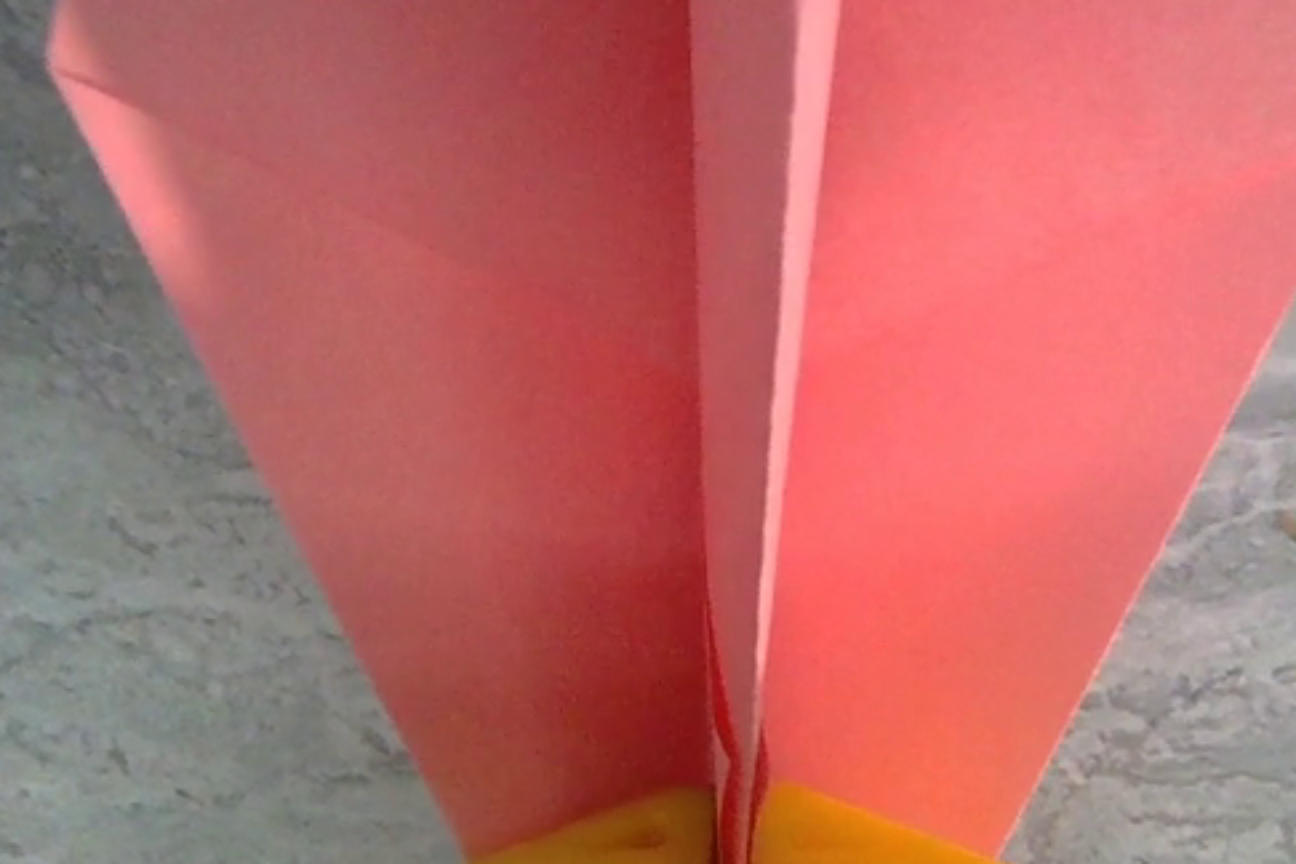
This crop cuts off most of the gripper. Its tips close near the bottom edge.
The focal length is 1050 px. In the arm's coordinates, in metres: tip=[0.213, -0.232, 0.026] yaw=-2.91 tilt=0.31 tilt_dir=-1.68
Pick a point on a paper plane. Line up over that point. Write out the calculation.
Paper plane: pixel (457, 340)
Where the gripper would land: (710, 773)
Gap right in the picture ~ -0.019 m
Gap up in the picture ~ 0.046 m
Picture right, in the arm's axes = (cos(yaw), sin(yaw)) = (cos(-2.91), sin(-2.91)) = (-0.973, -0.230)
Picture up, in the arm's axes = (-sin(yaw), cos(yaw)) = (0.230, -0.973)
Move = gap right * picture right + gap up * picture up = -0.019 * (-0.973, -0.230) + 0.046 * (0.230, -0.973) = (0.029, -0.040) m
Goal = tip + move = (0.213, -0.232) + (0.029, -0.040) = (0.242, -0.272) m
Distance to move = sqrt(0.029**2 + (-0.040)**2) = 0.049 m
Lined up before the move (within 0.02 m)? 0.049 >= 0.02, so no
